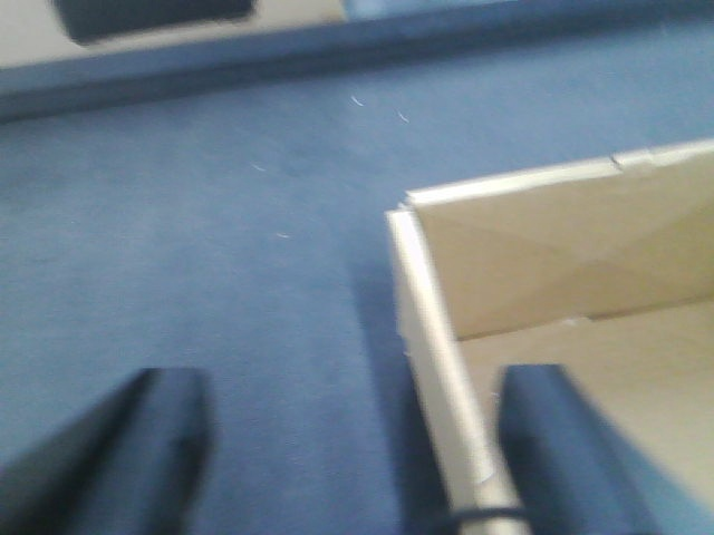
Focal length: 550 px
Which has the larger distance to the camera, pixel (x=485, y=290) or pixel (x=319, y=375)? Answer: pixel (x=319, y=375)
At what distance from the camera does pixel (x=311, y=467) appear? In meters, please. Answer: 0.456
What is the depth value of pixel (x=121, y=118)? In meters, please. Answer: 0.807
Tell me which of pixel (x=243, y=453) and pixel (x=573, y=466) is more distant from the lens. Answer: pixel (x=243, y=453)
Give an estimate of the distance between pixel (x=121, y=118) and pixel (x=319, y=375). In meters, please. Answer: 0.521
If I'm looking through this camera, how far away is pixel (x=688, y=176)? In meters, please. Answer: 0.398
